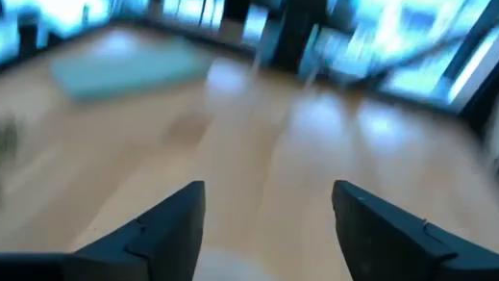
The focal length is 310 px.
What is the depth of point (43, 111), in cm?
37.2
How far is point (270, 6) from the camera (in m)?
0.559
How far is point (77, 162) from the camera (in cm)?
32.2
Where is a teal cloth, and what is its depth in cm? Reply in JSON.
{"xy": [94, 77], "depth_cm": 43.3}
